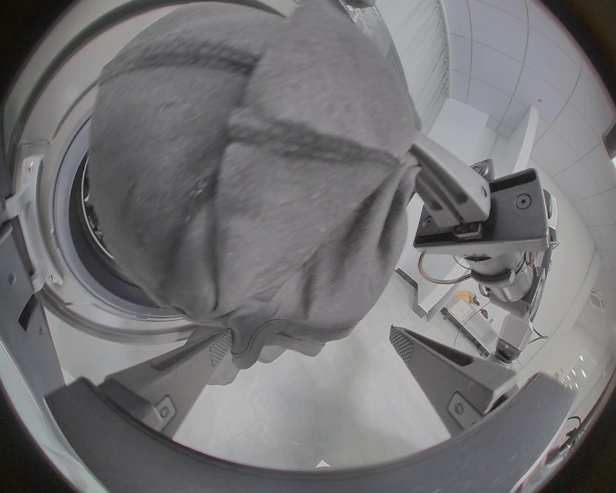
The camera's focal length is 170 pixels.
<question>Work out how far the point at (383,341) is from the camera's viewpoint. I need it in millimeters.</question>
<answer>906 millimeters</answer>
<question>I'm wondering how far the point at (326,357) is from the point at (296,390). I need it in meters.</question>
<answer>0.218 meters</answer>
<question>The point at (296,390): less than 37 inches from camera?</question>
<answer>Yes</answer>
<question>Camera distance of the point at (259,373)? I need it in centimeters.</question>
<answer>45.2 centimeters</answer>
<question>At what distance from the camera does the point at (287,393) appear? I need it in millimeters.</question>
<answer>433 millimeters</answer>
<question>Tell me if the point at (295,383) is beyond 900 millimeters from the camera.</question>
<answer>No</answer>
